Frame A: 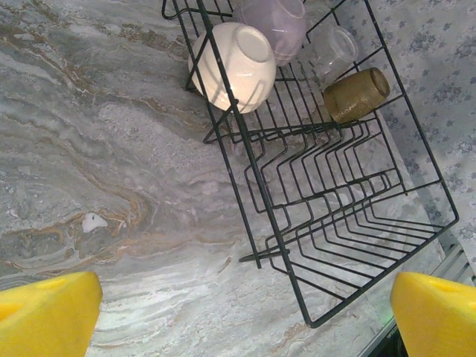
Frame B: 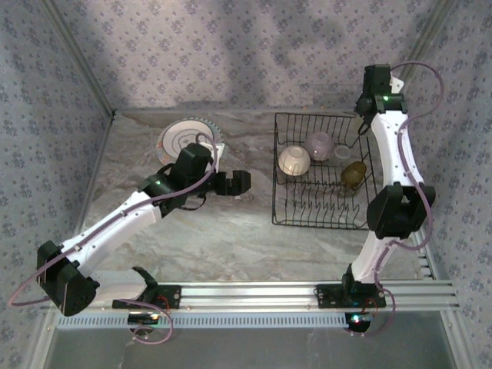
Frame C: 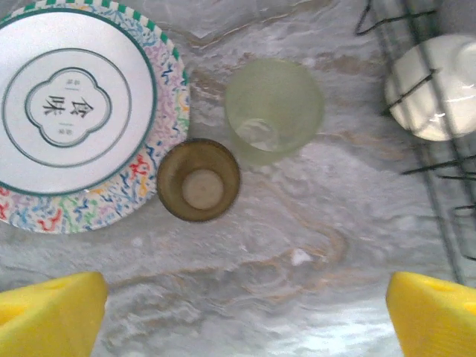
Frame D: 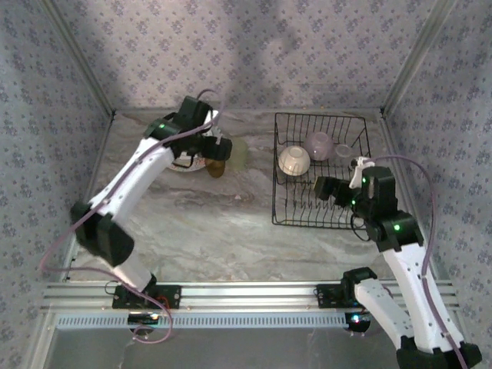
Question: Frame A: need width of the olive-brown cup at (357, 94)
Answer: 6.5 centimetres.

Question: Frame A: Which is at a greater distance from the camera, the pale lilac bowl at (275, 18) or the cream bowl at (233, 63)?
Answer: The pale lilac bowl.

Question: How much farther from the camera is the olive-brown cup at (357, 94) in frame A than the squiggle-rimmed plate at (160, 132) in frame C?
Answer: 12.0 centimetres.

